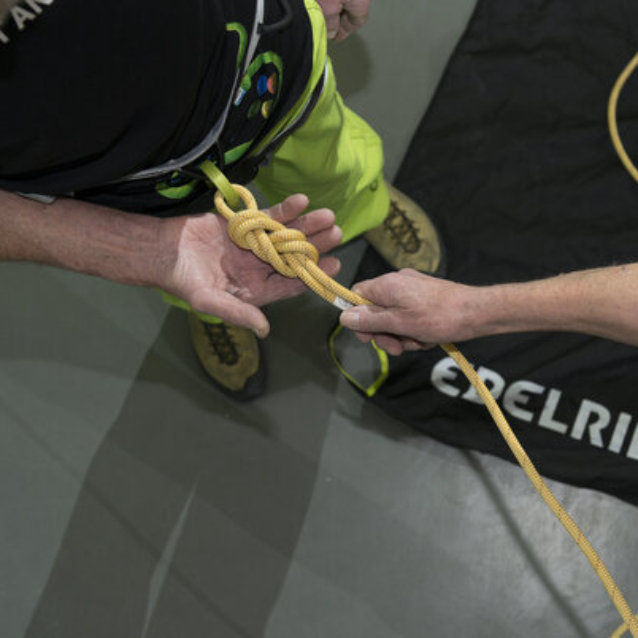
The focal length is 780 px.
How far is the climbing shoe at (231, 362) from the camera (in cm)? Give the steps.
Edges: (189, 313), (258, 396)
Real size parallel to the image plane ≈ 21.4 cm
Size in pixels = √((258 − 189)² + (396 − 313)²) = 108 px
Depth = focal length × real size ÷ size in pixels = 780 × 21.4 ÷ 108 = 154.6 cm
